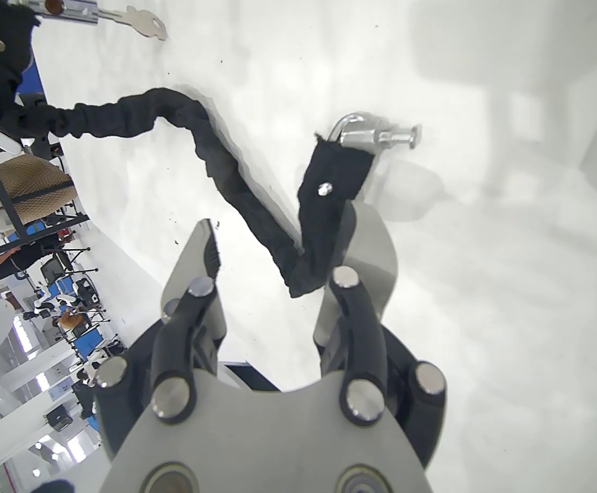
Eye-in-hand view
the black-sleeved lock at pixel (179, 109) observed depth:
0.181m
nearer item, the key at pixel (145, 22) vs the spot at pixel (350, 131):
The spot at pixel (350, 131)
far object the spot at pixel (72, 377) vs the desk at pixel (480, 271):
The spot at pixel (72, 377)
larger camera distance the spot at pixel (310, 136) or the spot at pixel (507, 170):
The spot at pixel (310, 136)
